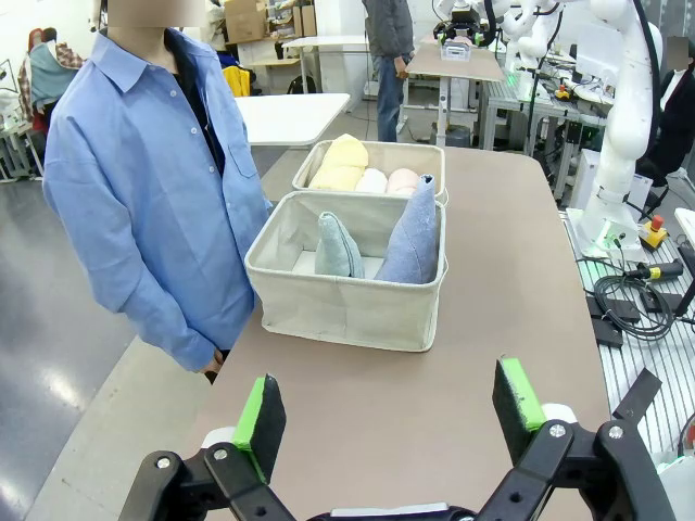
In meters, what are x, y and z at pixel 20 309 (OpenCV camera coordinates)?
(-2.136, 0.289, 1.934)

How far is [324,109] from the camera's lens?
1.527 meters

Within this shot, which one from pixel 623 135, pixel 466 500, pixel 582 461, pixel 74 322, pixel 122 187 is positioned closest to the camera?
pixel 582 461

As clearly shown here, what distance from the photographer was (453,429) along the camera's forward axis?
0.483 meters

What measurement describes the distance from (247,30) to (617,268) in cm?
420.8

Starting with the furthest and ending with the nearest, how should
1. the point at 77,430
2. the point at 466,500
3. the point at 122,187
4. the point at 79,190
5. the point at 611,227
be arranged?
the point at 77,430
the point at 611,227
the point at 122,187
the point at 79,190
the point at 466,500

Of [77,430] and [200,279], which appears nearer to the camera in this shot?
[200,279]

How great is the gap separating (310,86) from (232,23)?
3.840ft

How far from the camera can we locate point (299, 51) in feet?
11.519

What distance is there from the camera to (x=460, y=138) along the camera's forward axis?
272.0 centimetres

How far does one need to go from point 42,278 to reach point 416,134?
11.501 feet

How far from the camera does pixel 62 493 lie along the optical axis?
43.02 inches

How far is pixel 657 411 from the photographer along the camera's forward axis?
0.574 meters

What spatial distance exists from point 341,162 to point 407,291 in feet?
1.233

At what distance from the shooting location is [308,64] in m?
3.781

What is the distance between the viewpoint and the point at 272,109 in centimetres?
159.1

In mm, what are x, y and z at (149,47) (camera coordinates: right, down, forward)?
(-332, -369, 533)

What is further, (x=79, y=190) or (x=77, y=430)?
(x=77, y=430)

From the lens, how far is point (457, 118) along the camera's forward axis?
359.0cm

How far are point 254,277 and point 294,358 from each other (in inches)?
5.56

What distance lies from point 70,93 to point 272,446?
2.137 ft

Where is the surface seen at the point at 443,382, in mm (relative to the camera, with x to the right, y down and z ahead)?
(141, 169, 540)

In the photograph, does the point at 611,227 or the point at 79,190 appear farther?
the point at 611,227
